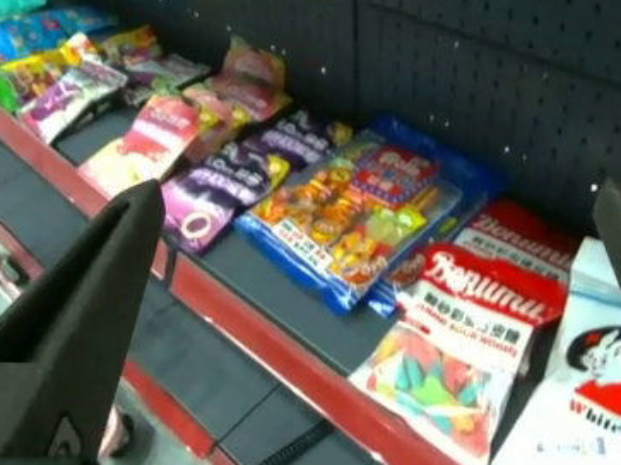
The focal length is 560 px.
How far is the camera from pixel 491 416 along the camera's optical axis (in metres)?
0.433

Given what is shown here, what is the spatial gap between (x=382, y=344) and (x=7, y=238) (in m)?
0.990

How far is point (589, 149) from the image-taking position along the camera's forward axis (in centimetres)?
53.1

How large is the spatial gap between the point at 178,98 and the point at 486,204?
409mm

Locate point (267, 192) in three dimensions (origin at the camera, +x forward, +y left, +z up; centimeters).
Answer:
(63.5, 4.5, 4.5)

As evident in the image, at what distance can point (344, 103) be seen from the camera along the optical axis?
727 mm

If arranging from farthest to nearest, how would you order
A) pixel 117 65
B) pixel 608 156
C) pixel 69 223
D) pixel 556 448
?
pixel 69 223
pixel 117 65
pixel 608 156
pixel 556 448

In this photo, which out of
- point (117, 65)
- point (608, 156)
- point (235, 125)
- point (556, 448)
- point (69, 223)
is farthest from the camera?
point (69, 223)

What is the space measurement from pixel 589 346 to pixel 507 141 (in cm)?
24.0

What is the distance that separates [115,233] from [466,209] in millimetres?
522

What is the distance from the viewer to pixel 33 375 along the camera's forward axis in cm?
7.8

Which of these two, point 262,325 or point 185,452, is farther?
point 185,452

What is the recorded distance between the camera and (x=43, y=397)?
77 mm

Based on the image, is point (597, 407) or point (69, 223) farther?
point (69, 223)

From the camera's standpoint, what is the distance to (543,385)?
442 mm

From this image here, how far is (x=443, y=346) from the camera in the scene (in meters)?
0.469

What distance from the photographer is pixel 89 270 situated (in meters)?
0.099

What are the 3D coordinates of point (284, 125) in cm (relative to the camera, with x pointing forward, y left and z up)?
(71.9, 3.0, 13.6)

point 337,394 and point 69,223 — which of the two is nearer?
point 337,394

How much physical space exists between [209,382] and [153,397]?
0.315 ft

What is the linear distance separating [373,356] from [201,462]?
1.908 feet

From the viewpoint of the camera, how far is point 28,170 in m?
1.318

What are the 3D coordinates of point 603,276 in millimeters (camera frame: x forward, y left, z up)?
(478, -255, -38)
